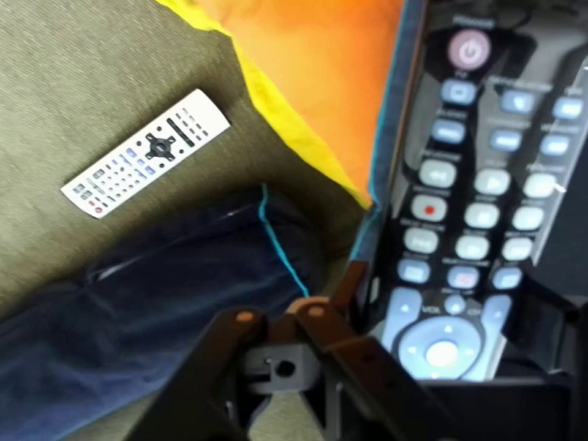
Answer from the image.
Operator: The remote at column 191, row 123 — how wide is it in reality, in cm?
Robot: Approx. 5.1 cm.
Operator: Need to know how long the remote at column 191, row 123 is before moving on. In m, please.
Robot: Approx. 0.195 m.
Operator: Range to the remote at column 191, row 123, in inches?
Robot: Approx. 18.8 in.
